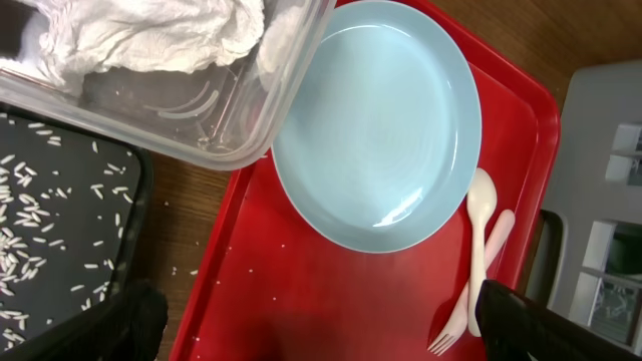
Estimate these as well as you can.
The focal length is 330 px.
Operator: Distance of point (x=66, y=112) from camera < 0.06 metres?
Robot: No
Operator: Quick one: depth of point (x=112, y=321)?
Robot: 0.073 metres
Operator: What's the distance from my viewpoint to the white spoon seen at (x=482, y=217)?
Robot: 0.302 metres
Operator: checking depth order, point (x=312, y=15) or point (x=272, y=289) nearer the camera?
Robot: Point (x=312, y=15)
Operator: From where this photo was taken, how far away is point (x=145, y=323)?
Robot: 0.086 metres
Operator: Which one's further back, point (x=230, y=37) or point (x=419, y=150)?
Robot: Point (x=419, y=150)
